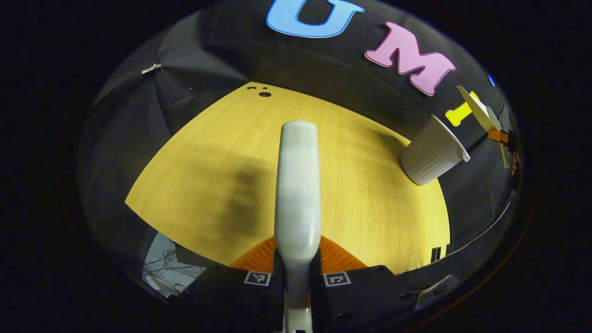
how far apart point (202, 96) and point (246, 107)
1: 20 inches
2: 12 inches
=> 2: 12 inches
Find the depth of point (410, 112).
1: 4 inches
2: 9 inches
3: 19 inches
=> 3: 19 inches
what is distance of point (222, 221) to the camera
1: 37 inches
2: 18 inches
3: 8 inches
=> 3: 8 inches
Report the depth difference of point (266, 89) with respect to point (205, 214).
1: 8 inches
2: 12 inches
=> 2: 12 inches
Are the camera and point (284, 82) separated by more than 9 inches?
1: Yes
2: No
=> 1: Yes
